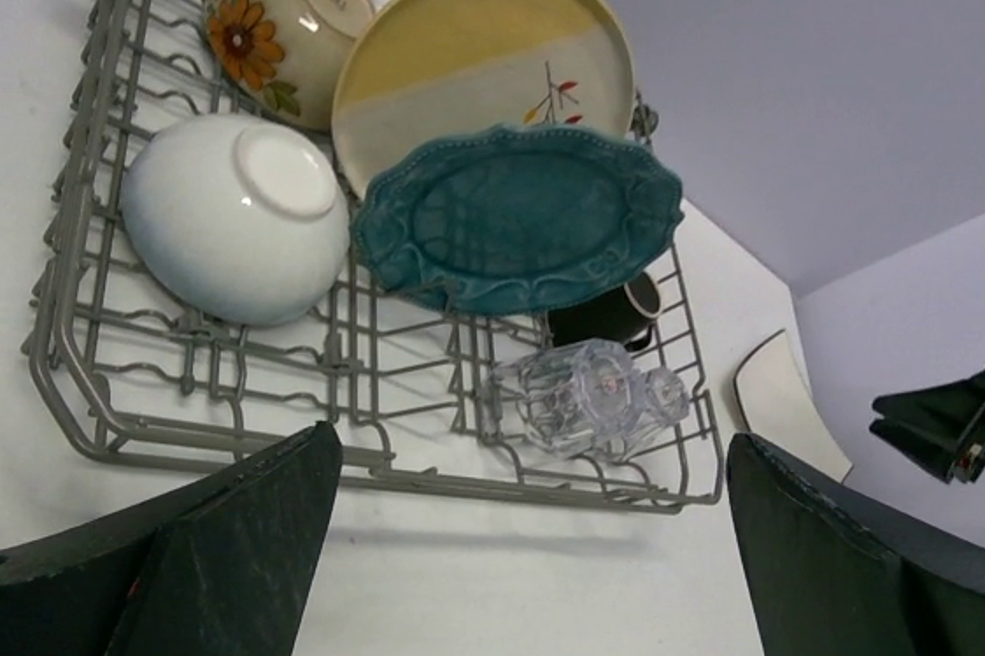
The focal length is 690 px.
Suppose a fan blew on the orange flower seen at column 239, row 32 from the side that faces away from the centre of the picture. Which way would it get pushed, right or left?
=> right
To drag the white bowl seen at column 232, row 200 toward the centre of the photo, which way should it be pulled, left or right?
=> right
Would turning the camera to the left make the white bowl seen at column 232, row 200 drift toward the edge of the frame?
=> no
